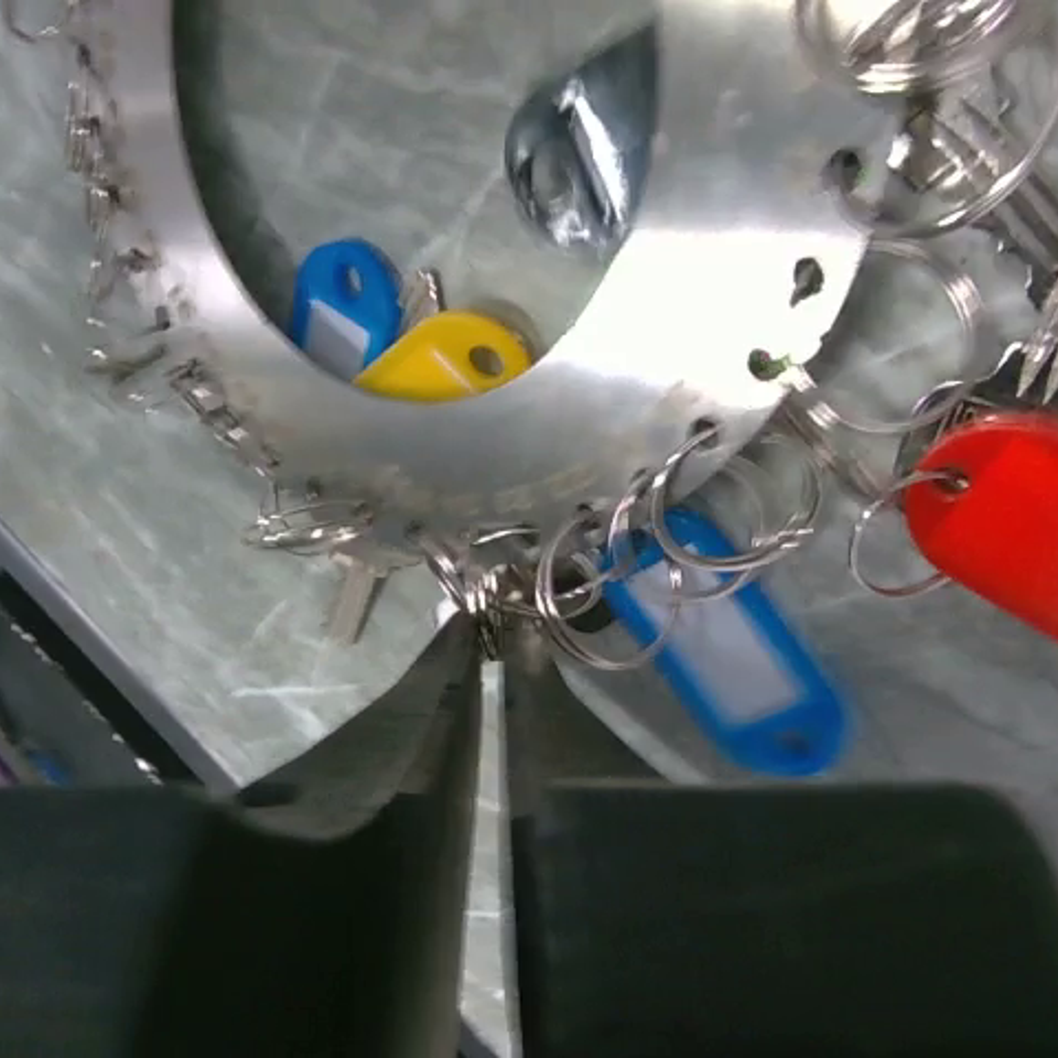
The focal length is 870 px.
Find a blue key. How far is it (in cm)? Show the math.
Position in the image: (344, 320)
Edges: (347, 241), (347, 378)
Size in the image = 378 - 241 = 137 px
Actual size: about 2.2 cm
Distance from the camera = focal length * actual size / size in the image = 870 * 2.2 / 137 = 14.0 cm
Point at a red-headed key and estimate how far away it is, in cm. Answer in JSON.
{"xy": [1056, 530], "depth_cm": 9.7}
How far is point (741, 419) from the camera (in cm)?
11.0
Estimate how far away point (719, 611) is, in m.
0.127
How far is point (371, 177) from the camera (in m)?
0.136
